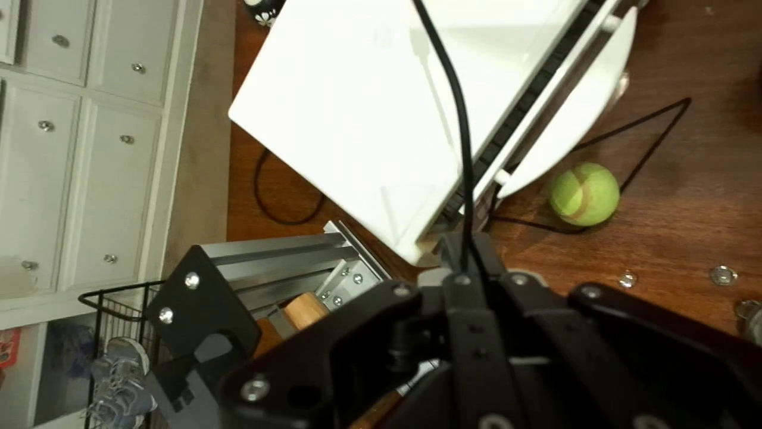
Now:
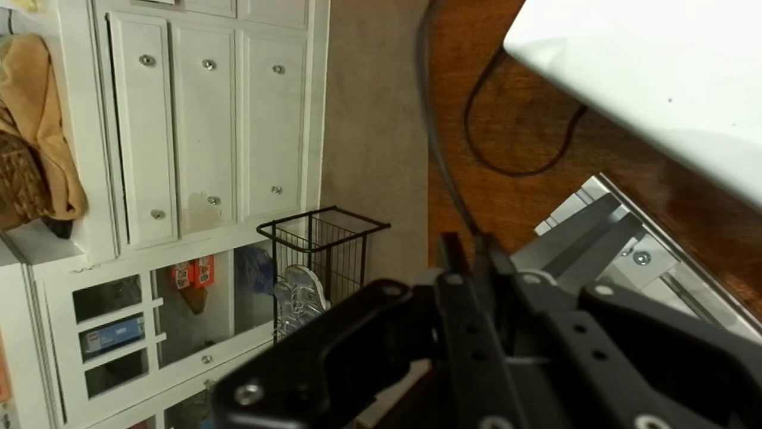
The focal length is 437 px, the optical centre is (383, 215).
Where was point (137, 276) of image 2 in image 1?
out of view
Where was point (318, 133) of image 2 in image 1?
[166, 205]
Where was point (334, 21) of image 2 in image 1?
[192, 103]
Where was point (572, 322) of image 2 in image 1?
on the gripper
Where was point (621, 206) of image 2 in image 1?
[346, 242]
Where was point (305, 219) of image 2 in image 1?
[140, 291]
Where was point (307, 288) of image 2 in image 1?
[130, 361]
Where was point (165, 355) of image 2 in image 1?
out of view
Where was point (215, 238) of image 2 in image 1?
[25, 308]
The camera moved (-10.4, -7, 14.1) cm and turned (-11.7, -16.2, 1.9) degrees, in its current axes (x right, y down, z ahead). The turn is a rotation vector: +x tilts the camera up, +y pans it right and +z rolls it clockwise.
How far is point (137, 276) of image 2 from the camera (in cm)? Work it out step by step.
Same point in image 1: out of view, so can't triangulate
Depth by eye ≈ 143.6 cm
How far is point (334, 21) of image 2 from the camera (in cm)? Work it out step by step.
Same point in image 1: (192, 103)
Lens distortion: small
With the camera's turn undone = (192, 103) rotated by (11.7, 16.2, -1.9) degrees = (313, 19)
Disparity in x = 313 − 334 = -21 px
Pixels from centre = 313 − 383 = -70 px
Depth = (focal length × move right − pixels from centre × move ahead) ÷ disparity = (437 × (-10.4) − (-70) × 14.1) ÷ (-21) = (-4544.8 − (-987)) ÷ (-21) = -3557.8 ÷ (-21) = 169.4 cm
